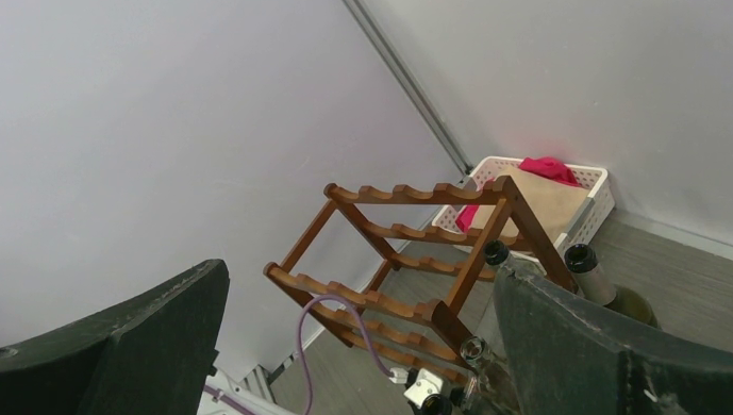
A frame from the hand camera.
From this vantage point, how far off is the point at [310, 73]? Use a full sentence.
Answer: The distance from the camera to the point at [310, 73] is 99.3 cm.
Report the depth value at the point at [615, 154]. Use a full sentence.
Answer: From where the picture was taken, the point at [615, 154] is about 72.6 cm away.
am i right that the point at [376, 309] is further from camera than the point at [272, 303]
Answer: No.
